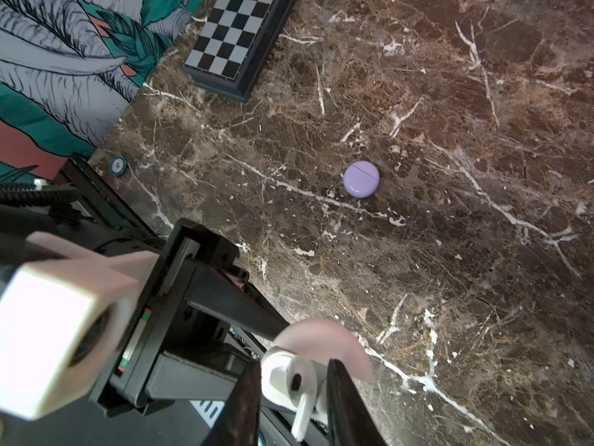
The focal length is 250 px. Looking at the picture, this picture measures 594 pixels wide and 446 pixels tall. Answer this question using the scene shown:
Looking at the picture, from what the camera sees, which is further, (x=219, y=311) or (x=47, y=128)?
(x=47, y=128)

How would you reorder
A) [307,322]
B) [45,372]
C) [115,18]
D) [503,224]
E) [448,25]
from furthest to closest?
1. [115,18]
2. [448,25]
3. [503,224]
4. [307,322]
5. [45,372]

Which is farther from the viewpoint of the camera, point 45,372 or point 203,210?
point 203,210

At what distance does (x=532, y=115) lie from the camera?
1.121ft

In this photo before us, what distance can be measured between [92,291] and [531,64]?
0.522 metres

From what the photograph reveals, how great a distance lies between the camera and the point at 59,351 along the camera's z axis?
0.060 meters

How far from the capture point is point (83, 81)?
47.2 centimetres

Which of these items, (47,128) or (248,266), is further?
(47,128)

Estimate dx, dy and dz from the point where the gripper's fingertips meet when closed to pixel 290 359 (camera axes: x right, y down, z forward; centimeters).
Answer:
(-0.2, 0.4, 1.7)

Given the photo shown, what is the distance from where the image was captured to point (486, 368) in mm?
297

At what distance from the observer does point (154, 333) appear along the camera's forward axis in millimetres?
126

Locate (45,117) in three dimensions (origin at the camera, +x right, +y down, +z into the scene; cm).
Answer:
(-46.7, -18.2, 45.4)

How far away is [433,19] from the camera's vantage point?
1.312ft

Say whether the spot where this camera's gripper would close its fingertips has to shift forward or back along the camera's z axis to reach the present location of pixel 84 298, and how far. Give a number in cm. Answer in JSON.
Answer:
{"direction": "back", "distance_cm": 3.2}

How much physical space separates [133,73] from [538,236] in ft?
2.461

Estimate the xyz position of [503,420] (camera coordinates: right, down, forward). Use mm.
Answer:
(234, 210, 284)

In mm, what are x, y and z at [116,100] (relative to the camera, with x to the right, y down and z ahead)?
(-389, -246, 532)

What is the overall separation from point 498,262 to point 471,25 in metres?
0.327

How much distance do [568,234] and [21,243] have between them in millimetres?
469

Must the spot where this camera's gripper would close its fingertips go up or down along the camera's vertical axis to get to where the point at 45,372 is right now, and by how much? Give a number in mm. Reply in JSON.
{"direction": "up", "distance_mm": 19}

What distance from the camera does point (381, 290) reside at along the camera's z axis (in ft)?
1.112

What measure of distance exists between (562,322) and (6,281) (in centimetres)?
45.1

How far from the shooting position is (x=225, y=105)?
456 millimetres

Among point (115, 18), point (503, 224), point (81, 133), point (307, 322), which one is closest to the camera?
point (307, 322)

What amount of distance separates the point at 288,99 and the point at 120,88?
380 millimetres

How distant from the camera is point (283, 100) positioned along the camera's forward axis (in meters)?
0.431

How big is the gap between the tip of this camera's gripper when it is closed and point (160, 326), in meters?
0.077
